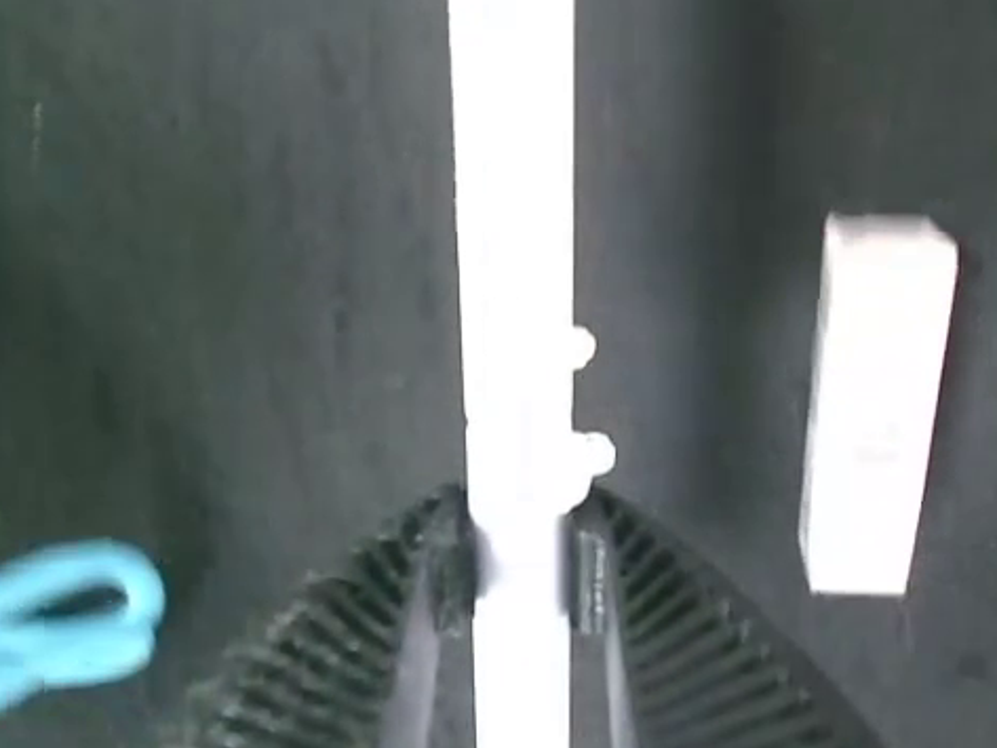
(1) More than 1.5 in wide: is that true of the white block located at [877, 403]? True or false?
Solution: False
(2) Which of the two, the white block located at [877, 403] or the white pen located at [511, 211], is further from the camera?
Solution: white block
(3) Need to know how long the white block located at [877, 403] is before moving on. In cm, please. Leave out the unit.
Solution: 6.2
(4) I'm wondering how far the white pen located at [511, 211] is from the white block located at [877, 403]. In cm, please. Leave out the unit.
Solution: 7.0
